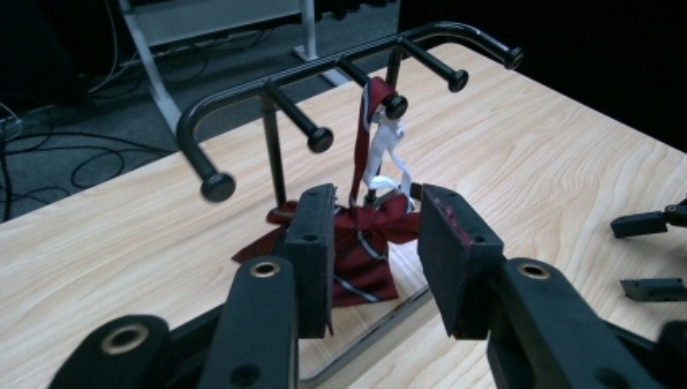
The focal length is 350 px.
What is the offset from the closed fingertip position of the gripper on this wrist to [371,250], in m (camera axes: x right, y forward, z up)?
(0.012, 0.161, -0.036)

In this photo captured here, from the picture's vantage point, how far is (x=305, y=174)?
0.398 metres

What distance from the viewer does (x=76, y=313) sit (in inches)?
11.25

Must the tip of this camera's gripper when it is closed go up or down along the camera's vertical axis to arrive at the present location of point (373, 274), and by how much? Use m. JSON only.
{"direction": "down", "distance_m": 0.059}

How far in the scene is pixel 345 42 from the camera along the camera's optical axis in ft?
6.543

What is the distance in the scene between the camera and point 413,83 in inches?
20.76

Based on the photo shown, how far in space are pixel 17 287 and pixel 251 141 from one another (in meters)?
0.258

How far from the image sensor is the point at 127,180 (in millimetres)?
383

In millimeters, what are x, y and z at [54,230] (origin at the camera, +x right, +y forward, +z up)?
(-280, 338, -35)

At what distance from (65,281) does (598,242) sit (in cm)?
49.7

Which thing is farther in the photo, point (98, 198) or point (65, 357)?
point (98, 198)

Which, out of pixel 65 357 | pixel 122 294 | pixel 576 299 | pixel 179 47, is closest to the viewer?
pixel 576 299

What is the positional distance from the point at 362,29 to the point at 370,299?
2129mm

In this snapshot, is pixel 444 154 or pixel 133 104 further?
pixel 133 104

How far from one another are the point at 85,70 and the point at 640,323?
6.654 ft

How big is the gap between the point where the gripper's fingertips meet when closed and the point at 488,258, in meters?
0.045

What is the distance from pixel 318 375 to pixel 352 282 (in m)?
0.077

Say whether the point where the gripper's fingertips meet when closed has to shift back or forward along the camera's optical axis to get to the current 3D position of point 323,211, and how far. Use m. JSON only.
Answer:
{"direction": "back", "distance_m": 0.024}

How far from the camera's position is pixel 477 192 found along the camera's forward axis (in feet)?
1.266

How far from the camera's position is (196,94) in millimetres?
1606

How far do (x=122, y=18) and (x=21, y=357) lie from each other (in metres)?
1.680

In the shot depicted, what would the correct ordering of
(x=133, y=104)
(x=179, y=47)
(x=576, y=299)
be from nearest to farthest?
(x=576, y=299) < (x=133, y=104) < (x=179, y=47)

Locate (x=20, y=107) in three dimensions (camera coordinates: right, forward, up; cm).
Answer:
(-135.3, 146.1, 36.5)

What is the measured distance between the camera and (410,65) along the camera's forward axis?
1.847ft

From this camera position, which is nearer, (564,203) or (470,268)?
(470,268)

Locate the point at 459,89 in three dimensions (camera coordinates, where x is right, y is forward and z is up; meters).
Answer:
(0.062, 0.189, 0.056)

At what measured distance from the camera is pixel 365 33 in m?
2.084
